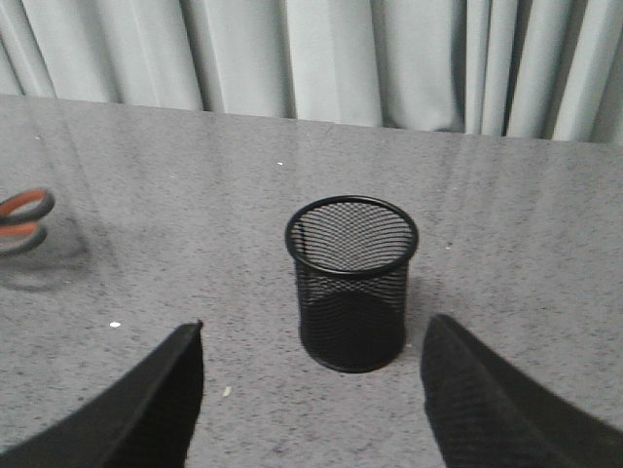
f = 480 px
- Before I do anything, I need to know how wide the bucket at 352,284 is.
A) 35 mm
B) 76 mm
- B)
- What is the longest dimension of the bucket at 352,284?
A) 126 mm
B) 86 mm
C) 58 mm
D) 186 mm
- A)
